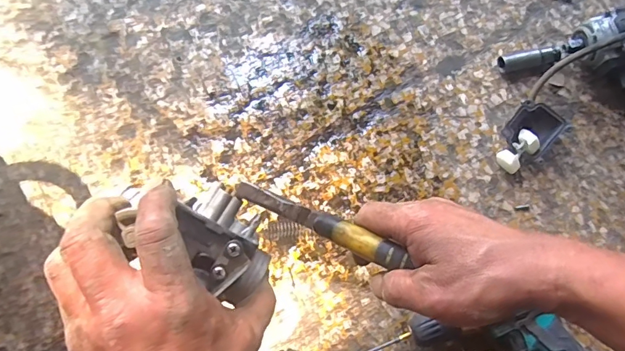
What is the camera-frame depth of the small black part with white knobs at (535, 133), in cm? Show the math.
Opposite edges: (551, 108), (502, 170)
Physical size across the view ≈ 9.6 cm
Apparent size = √((551 − 502)² + (170 − 108)²) = 79 px
Focal length ≈ 440 px
Distance = focal length × physical size ÷ apparent size = 440 × 9.6 ÷ 79 = 53.5 cm
